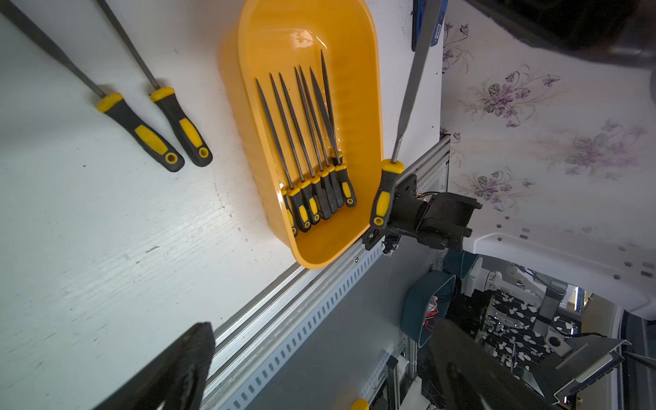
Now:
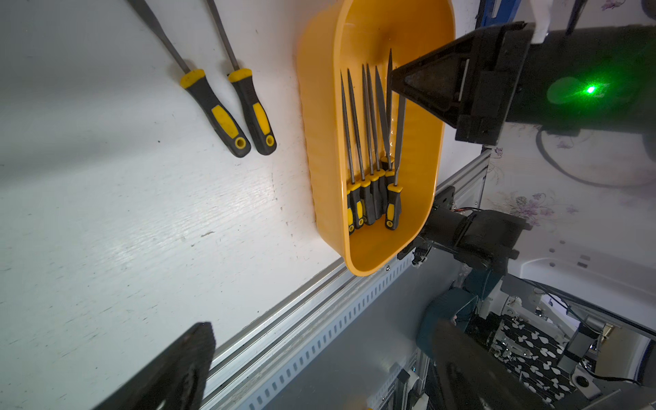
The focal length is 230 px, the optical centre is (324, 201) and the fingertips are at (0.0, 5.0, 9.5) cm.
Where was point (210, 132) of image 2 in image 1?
[139, 151]
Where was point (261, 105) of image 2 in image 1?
[188, 119]
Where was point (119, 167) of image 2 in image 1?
[43, 196]
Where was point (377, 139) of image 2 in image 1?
[322, 137]
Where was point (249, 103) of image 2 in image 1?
[175, 119]
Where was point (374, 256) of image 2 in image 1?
[331, 248]
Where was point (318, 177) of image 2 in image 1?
[261, 181]
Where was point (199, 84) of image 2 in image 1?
[117, 107]
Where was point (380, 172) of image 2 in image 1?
[329, 167]
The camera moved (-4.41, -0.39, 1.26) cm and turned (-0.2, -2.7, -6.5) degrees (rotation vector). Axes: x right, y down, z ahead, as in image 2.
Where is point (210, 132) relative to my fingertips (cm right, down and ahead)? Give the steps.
Same point in image 1: (139, 151)
Lens distortion: small
Without the rotation = (139, 151) rotated by (0.2, 2.7, 6.5) degrees = (163, 133)
Parallax in x = 163 − 210 = -47 px
Pixels from centre = 163 − 324 = -161 px
Depth = (focal length × move right − pixels from centre × move ahead) ÷ parallax = (230 × (-4.41) − (-161) × 1.26) ÷ (-47) = (-1014.3 − (-202.86)) ÷ (-47) = -811.44 ÷ (-47) = 17.3 cm
Right of the camera ≈ -8.5 cm
Down from the camera ≈ -4.9 cm
From the fingertips = (right, down, depth) − fingertips = (-8.5, -4.9, 17.3) − (0.0, 5.0, 9.5) = (-8.5, -9.9, 7.8) cm
Is that point where the fingertips would close? no
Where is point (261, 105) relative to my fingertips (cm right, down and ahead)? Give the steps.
Same point in image 1: (188, 119)
Lens distortion: small
Without the rotation = (188, 119) rotated by (0.2, 2.7, 6.5) degrees = (212, 106)
Parallax in x = 212 − 261 = -49 px
Pixels from centre = 212 − 324 = -112 px
Depth = (focal length × move right − pixels from centre × move ahead) ÷ parallax = (230 × (-4.41) − (-112) × 1.26) ÷ (-49) = (-1014.3 − (-141.12)) ÷ (-49) = -873.18 ÷ (-49) = 17.8 cm
Right of the camera ≈ -4.9 cm
Down from the camera ≈ -7.0 cm
From the fingertips = (right, down, depth) − fingertips = (-4.9, -7.0, 17.8) − (0.0, 5.0, 9.5) = (-4.9, -12.0, 8.3) cm
Is that point where the fingertips would close? no
